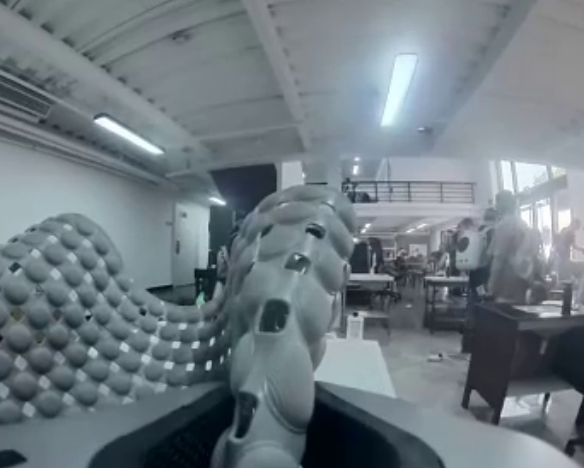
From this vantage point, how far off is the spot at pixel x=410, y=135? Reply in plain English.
3.69 m.
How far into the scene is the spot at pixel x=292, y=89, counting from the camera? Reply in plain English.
2.51 m, roughly.
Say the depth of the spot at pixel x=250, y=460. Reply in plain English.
It's roughly 0.06 m from the lens.
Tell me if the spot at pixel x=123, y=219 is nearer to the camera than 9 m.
yep
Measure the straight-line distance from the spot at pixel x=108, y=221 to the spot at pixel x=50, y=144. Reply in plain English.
About 1.65 m.
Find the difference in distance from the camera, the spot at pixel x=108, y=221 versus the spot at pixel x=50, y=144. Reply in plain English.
1.36 m.
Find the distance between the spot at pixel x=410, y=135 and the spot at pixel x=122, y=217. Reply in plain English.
4.98 m or so.
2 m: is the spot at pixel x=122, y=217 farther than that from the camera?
yep
